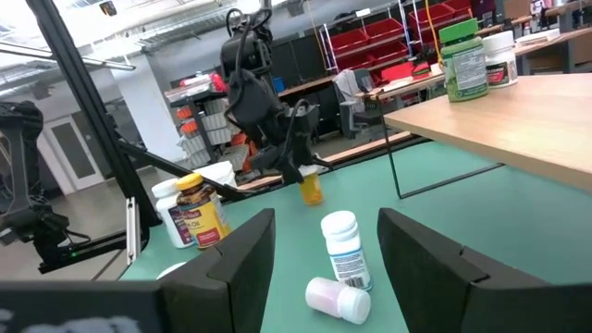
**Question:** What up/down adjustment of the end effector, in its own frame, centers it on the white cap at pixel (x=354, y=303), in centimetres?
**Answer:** down: 16.8 cm

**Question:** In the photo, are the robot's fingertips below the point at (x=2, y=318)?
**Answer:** no

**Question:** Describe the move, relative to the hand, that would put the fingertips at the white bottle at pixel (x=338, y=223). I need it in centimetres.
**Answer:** right: 3.3 cm, down: 11.3 cm, forward: 18.3 cm

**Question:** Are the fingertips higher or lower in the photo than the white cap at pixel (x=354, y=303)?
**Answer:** higher

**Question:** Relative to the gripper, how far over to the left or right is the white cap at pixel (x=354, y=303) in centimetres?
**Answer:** right: 4.5 cm

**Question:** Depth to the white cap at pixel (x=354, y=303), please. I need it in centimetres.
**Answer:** ~28.7 cm

